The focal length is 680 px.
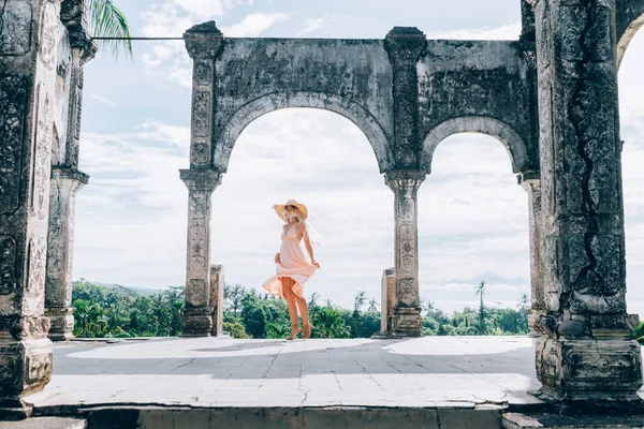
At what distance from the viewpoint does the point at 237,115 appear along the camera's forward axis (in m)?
11.8

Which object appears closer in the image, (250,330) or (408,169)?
(408,169)

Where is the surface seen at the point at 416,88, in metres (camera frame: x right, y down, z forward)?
(1.68, -2.23, 11.99)

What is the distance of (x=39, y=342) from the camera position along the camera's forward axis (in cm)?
415

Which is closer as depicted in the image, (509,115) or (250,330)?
(509,115)

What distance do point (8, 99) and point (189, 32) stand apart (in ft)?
26.1

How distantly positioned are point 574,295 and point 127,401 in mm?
2714

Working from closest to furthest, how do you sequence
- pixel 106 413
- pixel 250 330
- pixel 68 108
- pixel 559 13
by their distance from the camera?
pixel 106 413 → pixel 559 13 → pixel 68 108 → pixel 250 330

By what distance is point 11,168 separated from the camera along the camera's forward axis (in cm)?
415

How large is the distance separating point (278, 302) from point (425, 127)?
56210 mm

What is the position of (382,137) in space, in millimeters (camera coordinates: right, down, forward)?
(1054, -1334, 11797)

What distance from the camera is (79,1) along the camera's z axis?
11.0 m

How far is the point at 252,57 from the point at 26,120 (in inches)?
320

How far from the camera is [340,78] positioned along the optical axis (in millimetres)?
11992

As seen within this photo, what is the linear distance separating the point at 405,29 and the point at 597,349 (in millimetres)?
9040

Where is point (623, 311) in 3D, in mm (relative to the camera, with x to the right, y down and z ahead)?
(1827, 589, 4117)

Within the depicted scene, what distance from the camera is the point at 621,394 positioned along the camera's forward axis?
13.0ft

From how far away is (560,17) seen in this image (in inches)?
174

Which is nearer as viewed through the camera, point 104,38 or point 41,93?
point 41,93

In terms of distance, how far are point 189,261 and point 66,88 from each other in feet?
11.2

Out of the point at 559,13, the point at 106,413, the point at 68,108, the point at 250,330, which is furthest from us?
the point at 250,330

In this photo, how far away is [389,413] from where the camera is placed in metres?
3.74

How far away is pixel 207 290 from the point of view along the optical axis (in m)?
11.1
